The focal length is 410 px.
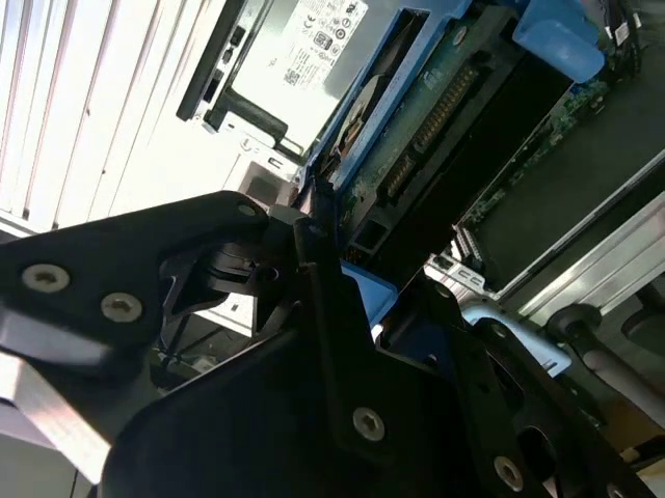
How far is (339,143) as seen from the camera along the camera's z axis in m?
0.18

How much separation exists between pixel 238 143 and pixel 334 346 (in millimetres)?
278

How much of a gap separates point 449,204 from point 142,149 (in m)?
0.49

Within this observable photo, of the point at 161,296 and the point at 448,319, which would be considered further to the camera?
the point at 448,319

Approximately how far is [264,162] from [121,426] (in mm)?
290

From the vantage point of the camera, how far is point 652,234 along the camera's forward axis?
55.7 centimetres

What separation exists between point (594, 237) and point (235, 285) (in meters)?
0.36

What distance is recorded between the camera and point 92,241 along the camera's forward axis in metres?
0.08

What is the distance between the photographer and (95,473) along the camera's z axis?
6.1cm

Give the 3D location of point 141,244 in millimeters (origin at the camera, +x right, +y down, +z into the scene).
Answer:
(-38, -1, 82)

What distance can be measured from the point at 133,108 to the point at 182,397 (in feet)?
1.67

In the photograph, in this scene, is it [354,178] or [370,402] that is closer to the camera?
[370,402]

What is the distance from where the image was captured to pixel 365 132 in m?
0.15

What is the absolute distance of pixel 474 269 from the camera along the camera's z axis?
1.293ft

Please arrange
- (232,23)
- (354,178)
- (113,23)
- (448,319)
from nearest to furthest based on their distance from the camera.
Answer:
(448,319) < (354,178) < (232,23) < (113,23)

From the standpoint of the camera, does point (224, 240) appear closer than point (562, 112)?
Yes

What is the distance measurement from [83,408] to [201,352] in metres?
1.96

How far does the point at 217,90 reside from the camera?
305mm

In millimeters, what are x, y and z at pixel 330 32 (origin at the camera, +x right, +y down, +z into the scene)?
(0, -152, 290)

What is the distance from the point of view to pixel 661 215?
1.772ft

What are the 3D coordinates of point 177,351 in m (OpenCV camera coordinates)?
(-0.574, 0.391, 1.539)

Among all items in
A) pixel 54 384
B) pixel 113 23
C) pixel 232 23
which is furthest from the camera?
pixel 113 23

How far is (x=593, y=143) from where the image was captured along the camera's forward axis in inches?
16.03
